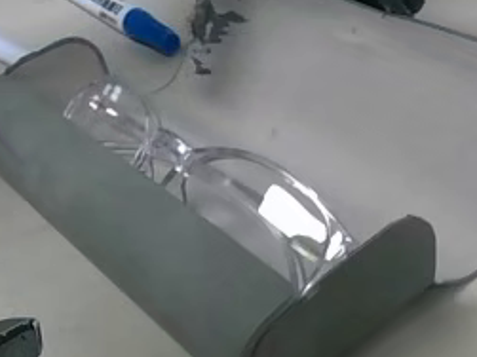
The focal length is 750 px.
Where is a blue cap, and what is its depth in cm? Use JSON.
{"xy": [141, 25], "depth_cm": 29.3}
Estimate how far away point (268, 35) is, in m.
0.252
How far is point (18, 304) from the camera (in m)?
0.199
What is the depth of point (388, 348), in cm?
17.6
